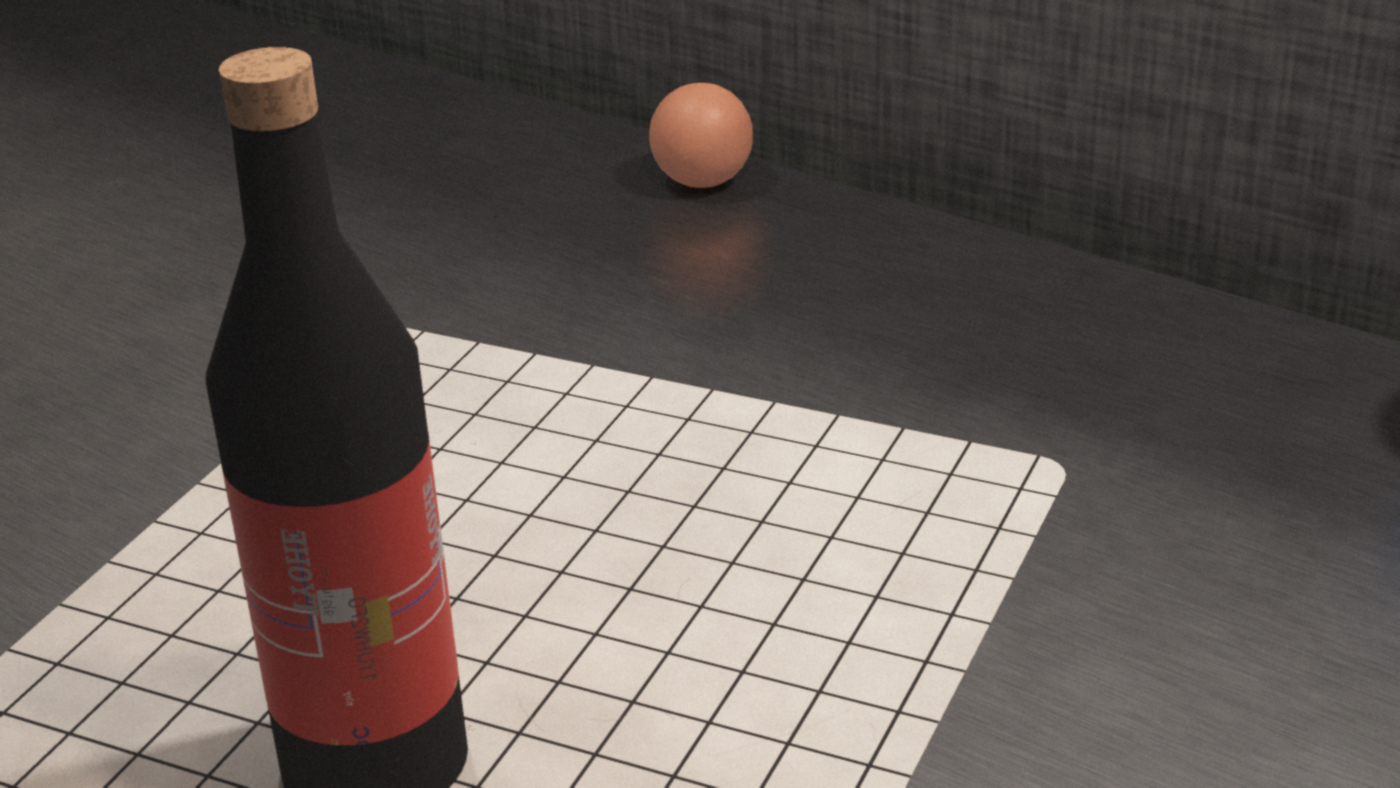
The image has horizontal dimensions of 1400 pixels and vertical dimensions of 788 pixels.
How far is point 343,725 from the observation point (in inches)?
30.34

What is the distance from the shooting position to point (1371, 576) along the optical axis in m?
0.908

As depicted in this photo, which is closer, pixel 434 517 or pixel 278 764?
pixel 434 517

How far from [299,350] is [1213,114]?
639mm

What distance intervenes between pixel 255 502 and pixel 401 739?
0.388 ft

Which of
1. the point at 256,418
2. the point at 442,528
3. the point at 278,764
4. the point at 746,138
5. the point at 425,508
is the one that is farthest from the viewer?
the point at 746,138

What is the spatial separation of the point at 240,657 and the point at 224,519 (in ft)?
0.360

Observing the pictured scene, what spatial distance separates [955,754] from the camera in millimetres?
818

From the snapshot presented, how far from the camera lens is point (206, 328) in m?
1.140

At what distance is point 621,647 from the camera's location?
88.4 cm

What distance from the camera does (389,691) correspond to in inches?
30.22

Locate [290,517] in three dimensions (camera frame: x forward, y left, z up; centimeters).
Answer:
(72.1, 14.5, -4.4)

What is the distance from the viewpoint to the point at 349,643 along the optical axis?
751 mm

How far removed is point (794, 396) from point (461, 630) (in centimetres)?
24.3

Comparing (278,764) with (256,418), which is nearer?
(256,418)

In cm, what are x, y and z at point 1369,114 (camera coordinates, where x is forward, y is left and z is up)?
(109.2, -35.9, 15.0)

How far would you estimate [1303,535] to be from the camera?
0.936 meters
